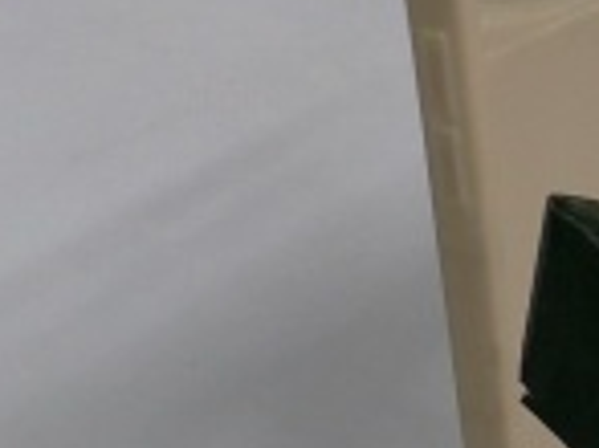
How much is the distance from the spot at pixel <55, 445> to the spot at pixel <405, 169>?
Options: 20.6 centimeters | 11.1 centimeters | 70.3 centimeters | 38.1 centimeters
20.6 centimeters
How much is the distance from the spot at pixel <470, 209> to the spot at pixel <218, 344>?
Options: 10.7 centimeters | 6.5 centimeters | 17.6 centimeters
17.6 centimeters
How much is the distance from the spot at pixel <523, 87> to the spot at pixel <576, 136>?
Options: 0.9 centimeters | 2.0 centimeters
2.0 centimeters
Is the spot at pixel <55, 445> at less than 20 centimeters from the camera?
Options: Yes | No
No
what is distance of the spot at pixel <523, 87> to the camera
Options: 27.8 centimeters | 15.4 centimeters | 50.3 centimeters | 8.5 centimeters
15.4 centimeters
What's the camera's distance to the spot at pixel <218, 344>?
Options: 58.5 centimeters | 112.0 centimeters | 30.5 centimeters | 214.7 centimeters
30.5 centimeters
